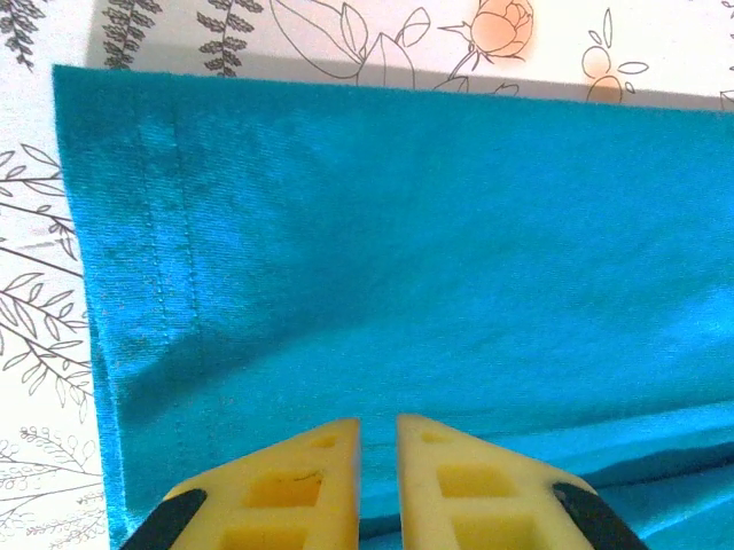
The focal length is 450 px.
From the viewpoint of this photo, pixel (x=673, y=289) is 5.7 inches away.
Pixel (x=201, y=469) lies at a distance from pixel (x=673, y=289) of about 6.0 inches.
The image puts pixel (x=21, y=86) at a depth of 3.6 inches.
The distance between the camera and pixel (x=248, y=421) comes out to 4.5 inches.
In camera coordinates, pixel (x=56, y=243) has a depth of 4.0 inches.
The camera is separated from pixel (x=338, y=267) by 4.5 inches.
Pixel (x=161, y=405) has a depth from the camera of 4.1 inches.
